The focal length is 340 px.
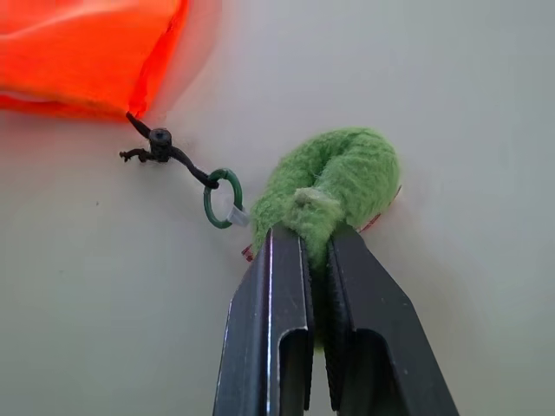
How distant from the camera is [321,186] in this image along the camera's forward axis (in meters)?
0.099

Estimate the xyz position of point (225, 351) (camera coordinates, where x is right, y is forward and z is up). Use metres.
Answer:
(-0.008, 0.060, -0.025)

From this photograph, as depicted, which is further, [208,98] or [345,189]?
[208,98]

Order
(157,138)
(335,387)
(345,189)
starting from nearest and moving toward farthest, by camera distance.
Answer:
(335,387), (345,189), (157,138)

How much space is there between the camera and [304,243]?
76mm

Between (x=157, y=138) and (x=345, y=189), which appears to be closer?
(x=345, y=189)

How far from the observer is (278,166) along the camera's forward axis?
11.5cm

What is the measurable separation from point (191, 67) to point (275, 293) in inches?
6.60

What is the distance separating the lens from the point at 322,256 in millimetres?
77

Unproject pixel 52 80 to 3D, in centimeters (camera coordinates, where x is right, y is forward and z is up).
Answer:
(-10.8, 16.6, 6.2)

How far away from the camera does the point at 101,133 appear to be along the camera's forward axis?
18.2 centimetres

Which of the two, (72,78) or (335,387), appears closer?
(335,387)

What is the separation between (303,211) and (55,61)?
16.0cm

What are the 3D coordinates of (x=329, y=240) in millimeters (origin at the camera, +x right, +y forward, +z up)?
(12, 77, -7)

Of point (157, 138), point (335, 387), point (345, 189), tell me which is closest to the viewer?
point (335, 387)

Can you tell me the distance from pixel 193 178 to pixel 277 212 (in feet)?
0.231

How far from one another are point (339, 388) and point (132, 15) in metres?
0.198

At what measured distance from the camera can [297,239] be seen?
76mm

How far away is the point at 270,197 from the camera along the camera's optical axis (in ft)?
0.344

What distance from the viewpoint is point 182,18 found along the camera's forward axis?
194 mm

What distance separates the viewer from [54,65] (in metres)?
0.168

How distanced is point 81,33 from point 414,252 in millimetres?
188

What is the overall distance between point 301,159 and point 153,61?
0.114m
